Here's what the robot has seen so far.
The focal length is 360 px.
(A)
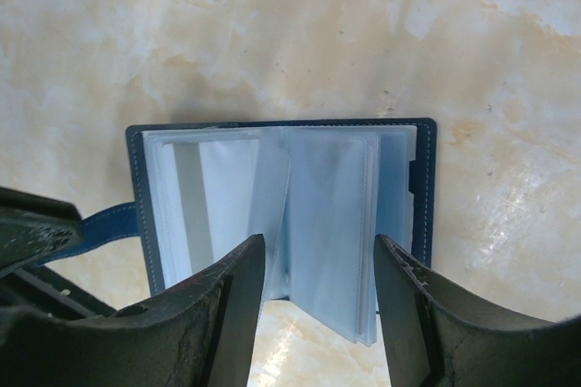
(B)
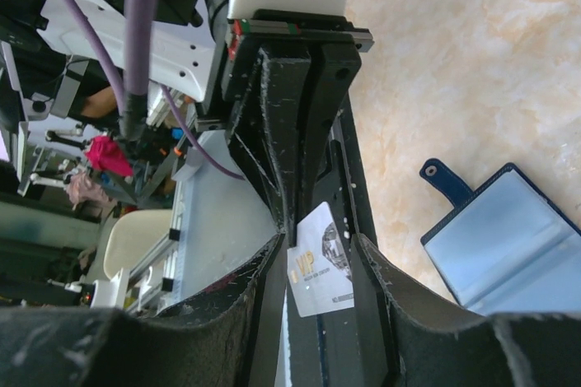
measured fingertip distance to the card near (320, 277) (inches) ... 2.3
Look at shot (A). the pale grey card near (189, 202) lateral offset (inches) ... 2.6 left
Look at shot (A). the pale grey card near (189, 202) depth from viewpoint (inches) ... 7.2
